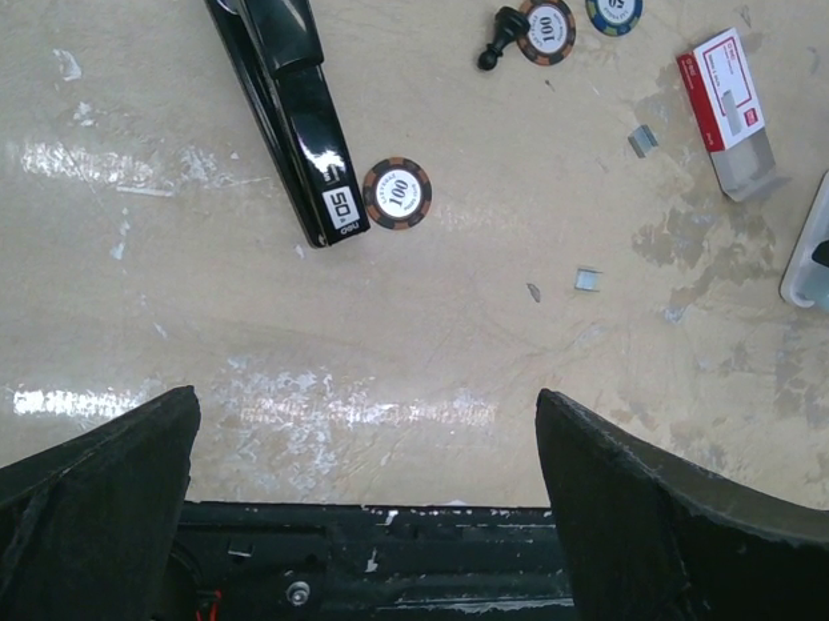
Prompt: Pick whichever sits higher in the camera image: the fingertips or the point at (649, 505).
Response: The fingertips.

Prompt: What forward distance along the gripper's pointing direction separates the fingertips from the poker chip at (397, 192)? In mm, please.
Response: 178 millimeters.

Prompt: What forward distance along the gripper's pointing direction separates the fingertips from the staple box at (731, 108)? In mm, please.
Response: 258 millimeters.

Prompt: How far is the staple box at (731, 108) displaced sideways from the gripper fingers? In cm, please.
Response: Right 22.4 centimeters.

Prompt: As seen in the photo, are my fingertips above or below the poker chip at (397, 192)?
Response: Below.

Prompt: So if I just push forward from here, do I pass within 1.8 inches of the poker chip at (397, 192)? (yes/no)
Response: No.

